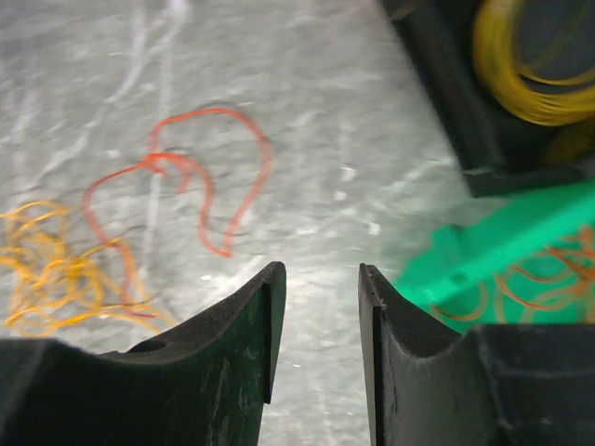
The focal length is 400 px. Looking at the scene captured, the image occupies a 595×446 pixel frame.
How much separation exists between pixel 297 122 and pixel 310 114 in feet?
0.034

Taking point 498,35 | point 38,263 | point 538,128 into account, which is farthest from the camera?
point 38,263

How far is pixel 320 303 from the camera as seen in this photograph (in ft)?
0.955

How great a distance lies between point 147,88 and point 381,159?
16.1 cm

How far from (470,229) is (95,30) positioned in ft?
0.892

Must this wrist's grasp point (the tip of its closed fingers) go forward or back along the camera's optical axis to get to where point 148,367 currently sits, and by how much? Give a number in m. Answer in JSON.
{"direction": "back", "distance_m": 0.103}

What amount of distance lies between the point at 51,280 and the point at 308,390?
0.221 metres

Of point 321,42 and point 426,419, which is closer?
point 426,419

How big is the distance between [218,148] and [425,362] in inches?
9.87

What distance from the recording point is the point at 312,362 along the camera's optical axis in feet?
1.007

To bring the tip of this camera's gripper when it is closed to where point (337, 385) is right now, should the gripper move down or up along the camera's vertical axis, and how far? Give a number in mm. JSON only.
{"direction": "down", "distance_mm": 106}

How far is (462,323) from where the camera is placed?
0.873ft

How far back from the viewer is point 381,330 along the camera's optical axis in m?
0.084

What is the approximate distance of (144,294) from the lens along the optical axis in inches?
12.69

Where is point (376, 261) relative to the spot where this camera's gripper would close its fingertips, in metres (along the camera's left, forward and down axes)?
(-0.045, 0.123, 0.008)

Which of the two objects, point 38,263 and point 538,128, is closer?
point 538,128

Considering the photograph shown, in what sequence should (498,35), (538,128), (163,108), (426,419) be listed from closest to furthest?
(426,419) → (498,35) → (538,128) → (163,108)

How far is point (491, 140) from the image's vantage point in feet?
0.642

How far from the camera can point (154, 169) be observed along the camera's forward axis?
0.953 ft

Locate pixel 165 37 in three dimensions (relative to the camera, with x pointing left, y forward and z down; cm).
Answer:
(8.3, 26.3, -11.7)

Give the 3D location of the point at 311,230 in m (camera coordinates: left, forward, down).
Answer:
(-0.010, 0.277, 0.005)

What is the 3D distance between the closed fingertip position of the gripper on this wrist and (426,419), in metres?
0.097

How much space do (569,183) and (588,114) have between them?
73 millimetres

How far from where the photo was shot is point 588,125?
0.202 meters

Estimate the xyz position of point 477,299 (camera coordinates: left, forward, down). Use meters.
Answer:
(-0.121, 0.259, 0.051)

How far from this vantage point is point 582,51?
208mm
